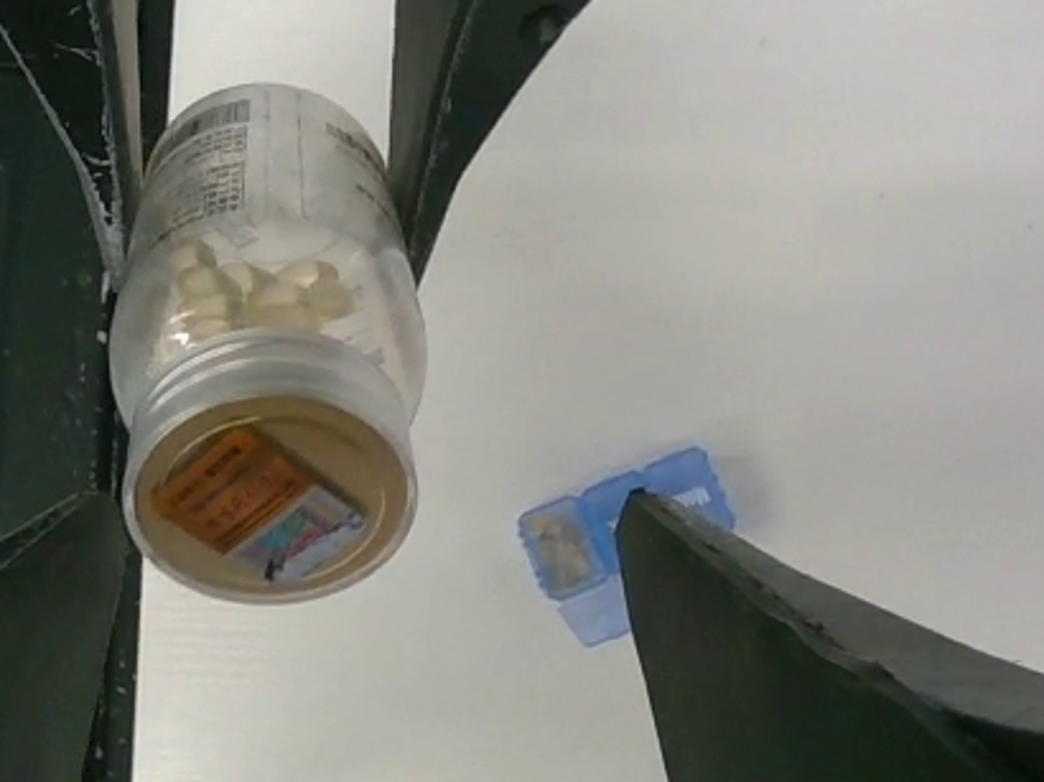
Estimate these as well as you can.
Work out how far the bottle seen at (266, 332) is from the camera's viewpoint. 13.5 centimeters from the camera.
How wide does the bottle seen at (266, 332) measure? About 4.9 centimeters.
